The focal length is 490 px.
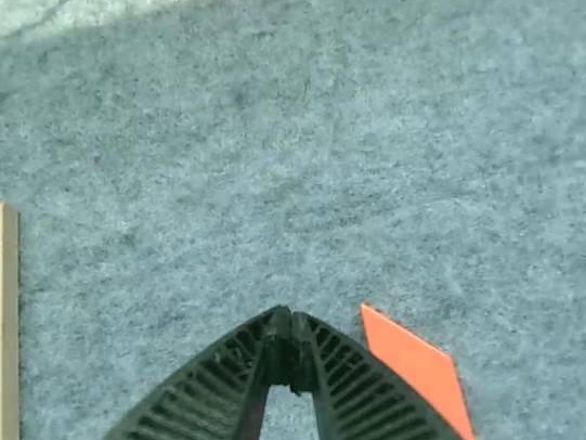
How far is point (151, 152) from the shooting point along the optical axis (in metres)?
0.198

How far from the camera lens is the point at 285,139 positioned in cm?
19.3

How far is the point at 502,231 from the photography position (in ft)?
0.564

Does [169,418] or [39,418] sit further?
[39,418]

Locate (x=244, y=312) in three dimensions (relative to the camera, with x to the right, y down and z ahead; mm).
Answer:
(-17, 33, 176)

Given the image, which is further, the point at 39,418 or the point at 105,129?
the point at 105,129

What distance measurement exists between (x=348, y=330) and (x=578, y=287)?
0.081m

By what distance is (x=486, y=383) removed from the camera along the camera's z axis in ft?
0.518

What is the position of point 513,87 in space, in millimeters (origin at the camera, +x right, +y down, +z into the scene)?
(86, -52, 187)

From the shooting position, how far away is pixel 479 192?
177 mm

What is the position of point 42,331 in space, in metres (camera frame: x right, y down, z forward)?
(-0.091, 0.040, 0.184)

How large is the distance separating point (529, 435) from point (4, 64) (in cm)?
25.0

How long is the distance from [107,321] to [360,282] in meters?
0.092

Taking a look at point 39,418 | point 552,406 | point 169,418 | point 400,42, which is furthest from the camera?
point 400,42

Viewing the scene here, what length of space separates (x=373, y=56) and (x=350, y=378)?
0.466 ft

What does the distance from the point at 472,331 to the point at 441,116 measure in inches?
3.22

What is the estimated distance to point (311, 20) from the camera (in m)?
0.207

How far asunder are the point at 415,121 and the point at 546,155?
0.164 feet

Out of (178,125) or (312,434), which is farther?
(178,125)

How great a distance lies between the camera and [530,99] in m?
0.184

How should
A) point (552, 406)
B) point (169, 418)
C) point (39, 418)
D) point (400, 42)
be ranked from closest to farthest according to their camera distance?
point (169, 418)
point (552, 406)
point (39, 418)
point (400, 42)

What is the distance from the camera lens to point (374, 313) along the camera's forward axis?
161 millimetres

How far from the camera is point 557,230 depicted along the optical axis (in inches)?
6.66
